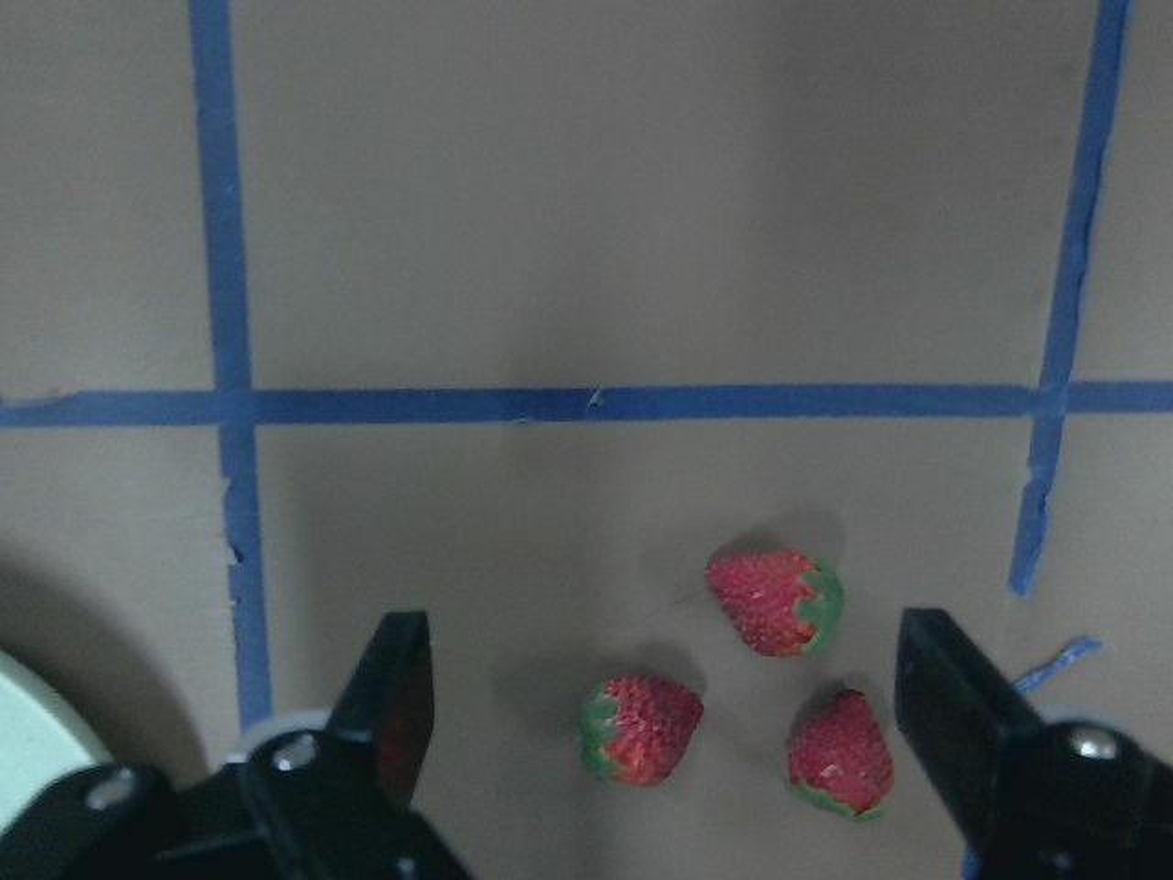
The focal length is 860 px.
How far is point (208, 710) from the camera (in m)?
0.255
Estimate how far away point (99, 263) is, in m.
0.222
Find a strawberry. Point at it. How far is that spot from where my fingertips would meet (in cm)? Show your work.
Where the fingertips would meet: at (662, 644), depth ≈ 15.9 cm
Strawberry: at (636, 723), depth ≈ 24.3 cm
Ahead = object depth - fingertip depth = 24.3 - 15.9 = 8.4 cm
Right of the fingertips ≈ -0.1 cm
Down from the fingertips ≈ 4.3 cm
Total distance = sqrt(ahead^2 + right^2 + down^2) = sqrt(8.4^2 + (-0.1)^2 + 4.3^2) = 9.4 cm
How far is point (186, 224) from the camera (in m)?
0.221
